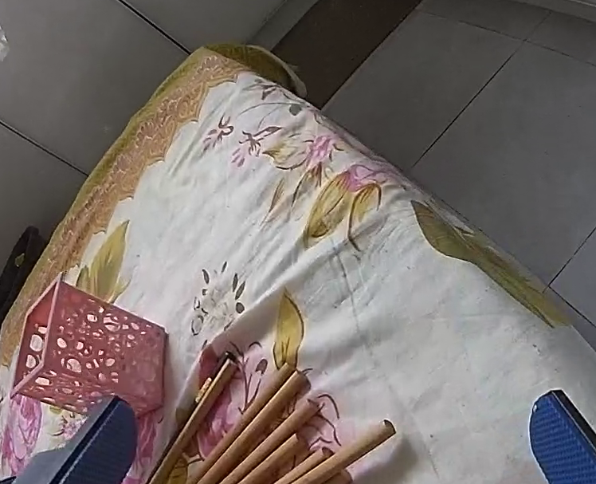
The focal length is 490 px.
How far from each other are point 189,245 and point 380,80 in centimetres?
61.2

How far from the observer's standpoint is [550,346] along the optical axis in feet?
0.59

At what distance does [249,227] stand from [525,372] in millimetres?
235

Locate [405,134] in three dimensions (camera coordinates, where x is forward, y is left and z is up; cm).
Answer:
(77.2, -17.2, 17.6)

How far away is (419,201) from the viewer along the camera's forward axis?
284 mm

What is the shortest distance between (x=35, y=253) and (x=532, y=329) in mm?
1064

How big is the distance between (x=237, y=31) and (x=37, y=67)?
0.51 metres

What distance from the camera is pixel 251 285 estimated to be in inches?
13.03

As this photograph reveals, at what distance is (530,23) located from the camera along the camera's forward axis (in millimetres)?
685

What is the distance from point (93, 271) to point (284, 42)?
0.91 m

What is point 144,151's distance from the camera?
608mm

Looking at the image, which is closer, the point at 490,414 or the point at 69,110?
the point at 490,414

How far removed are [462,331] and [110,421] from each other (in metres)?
0.16

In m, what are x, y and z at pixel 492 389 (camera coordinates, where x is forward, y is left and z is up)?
(0.183, -0.079, -0.060)

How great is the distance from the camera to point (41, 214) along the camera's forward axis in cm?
118.7

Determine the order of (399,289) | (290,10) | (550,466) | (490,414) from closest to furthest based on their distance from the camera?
(550,466), (490,414), (399,289), (290,10)

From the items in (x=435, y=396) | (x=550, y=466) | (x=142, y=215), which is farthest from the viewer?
(x=142, y=215)

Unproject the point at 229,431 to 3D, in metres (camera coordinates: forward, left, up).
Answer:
(0.278, 0.043, -0.113)

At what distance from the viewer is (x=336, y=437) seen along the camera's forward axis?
0.749 ft

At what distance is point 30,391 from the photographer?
315 millimetres

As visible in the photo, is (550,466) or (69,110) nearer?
(550,466)

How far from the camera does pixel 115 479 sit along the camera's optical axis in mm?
96
